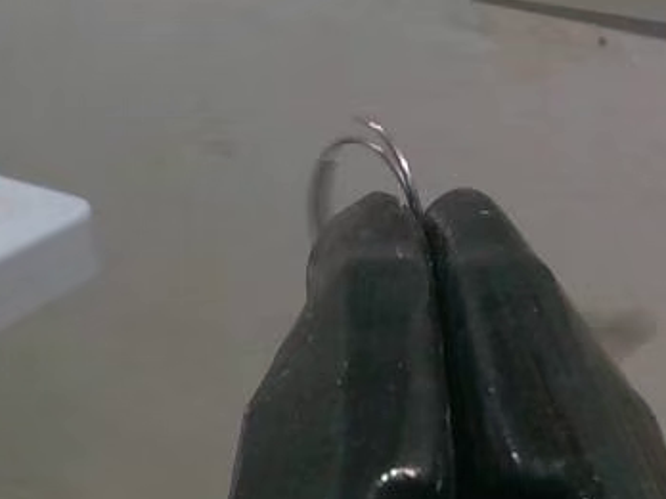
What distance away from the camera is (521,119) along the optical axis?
0.51 m

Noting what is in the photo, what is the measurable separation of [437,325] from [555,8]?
1.467ft

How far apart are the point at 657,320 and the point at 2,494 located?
2.634 feet

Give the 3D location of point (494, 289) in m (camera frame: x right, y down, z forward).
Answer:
(0.015, 0.004, 0.072)

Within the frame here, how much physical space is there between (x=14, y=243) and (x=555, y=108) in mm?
334

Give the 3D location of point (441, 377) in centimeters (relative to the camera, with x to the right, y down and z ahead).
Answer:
(0.9, 1.1, 6.6)

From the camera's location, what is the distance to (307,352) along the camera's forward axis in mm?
68

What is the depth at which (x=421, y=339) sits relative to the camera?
0.07m

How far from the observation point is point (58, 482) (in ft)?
2.99

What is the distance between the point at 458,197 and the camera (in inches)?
3.59

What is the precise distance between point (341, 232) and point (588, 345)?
30 millimetres

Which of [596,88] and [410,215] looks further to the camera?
[596,88]

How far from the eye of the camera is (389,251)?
78 mm

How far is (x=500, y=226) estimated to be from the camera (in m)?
0.09

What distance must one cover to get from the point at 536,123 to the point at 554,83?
29mm

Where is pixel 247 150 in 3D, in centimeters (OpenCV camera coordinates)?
(-6.8, -8.0, 61.6)

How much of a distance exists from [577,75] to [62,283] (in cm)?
33.4

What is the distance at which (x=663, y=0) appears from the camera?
0.44 m

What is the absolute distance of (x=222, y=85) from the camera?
60.5 centimetres
